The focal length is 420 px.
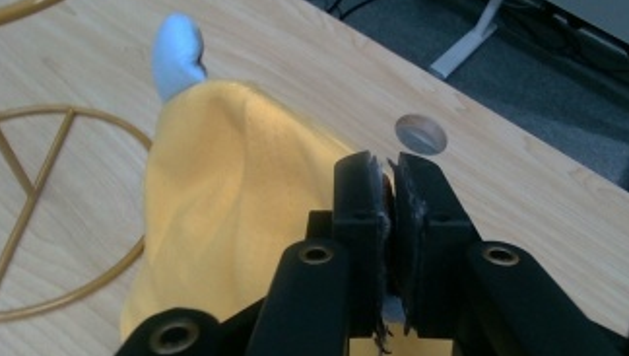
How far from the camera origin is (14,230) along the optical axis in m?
0.266

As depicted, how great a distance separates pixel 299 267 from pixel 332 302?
0.010 meters

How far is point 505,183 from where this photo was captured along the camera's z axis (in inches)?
14.22

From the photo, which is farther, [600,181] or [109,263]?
[600,181]

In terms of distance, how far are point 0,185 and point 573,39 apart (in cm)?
207.2

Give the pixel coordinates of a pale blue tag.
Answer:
(175, 53)

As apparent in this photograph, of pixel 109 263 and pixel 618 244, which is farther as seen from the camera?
pixel 618 244

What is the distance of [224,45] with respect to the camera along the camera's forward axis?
16.02 inches

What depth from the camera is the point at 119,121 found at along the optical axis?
32.8cm

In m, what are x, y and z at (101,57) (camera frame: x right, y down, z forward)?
(-0.182, -0.104, 0.371)

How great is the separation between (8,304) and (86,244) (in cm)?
4.8

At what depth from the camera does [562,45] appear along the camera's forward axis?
1707 mm

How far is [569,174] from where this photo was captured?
15.02 inches

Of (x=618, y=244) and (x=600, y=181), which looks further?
(x=600, y=181)

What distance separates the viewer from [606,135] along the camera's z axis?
1.412 m

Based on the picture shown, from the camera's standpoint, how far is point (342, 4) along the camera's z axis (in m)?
1.605

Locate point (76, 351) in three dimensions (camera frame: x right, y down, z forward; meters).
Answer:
(-0.128, 0.093, 0.237)

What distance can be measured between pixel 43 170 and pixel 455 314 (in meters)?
0.300
